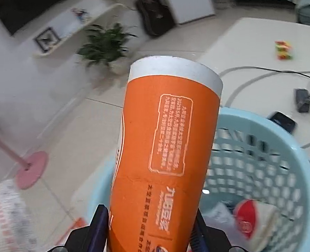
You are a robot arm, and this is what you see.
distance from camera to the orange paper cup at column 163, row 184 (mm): 84
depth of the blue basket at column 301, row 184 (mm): 186
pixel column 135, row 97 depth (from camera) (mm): 99
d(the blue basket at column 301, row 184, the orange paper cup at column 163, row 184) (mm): 186
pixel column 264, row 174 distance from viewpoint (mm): 282
